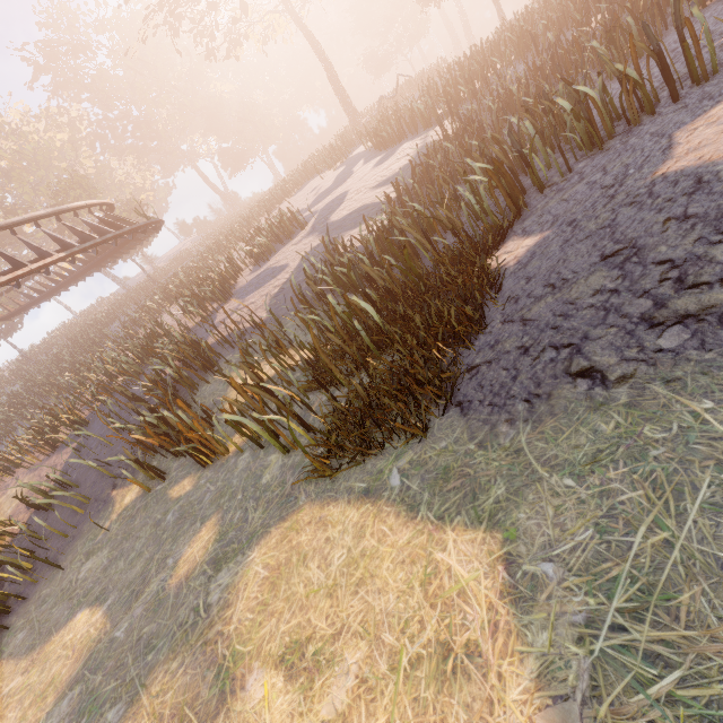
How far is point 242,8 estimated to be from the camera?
908 inches

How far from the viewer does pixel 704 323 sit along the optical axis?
2.37 metres

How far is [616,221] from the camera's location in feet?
13.1

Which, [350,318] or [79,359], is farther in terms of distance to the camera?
[79,359]

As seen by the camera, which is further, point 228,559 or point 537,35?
point 537,35

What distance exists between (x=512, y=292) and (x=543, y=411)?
2.10 meters

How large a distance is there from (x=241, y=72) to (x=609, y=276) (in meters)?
78.6

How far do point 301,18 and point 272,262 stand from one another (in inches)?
907

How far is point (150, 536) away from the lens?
6.12 meters

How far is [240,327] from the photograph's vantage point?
440 inches

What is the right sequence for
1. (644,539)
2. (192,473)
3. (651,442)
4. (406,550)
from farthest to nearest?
(192,473) → (406,550) → (651,442) → (644,539)

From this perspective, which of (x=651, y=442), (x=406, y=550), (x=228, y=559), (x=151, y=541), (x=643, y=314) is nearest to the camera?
(x=651, y=442)

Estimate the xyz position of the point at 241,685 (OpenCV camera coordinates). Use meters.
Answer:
(-0.88, 2.36, 2.63)

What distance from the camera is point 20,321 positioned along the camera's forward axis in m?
42.8

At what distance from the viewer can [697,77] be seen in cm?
525

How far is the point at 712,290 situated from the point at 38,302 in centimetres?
3399

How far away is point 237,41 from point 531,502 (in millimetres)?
37574

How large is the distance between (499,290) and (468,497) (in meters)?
2.85

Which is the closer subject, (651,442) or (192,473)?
(651,442)

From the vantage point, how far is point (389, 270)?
6.97 meters

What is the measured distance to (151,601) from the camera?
4449 mm

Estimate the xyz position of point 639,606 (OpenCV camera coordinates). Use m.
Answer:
(1.21, 1.06, 1.57)

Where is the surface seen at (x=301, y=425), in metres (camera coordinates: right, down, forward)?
(-0.84, 0.89, 5.02)
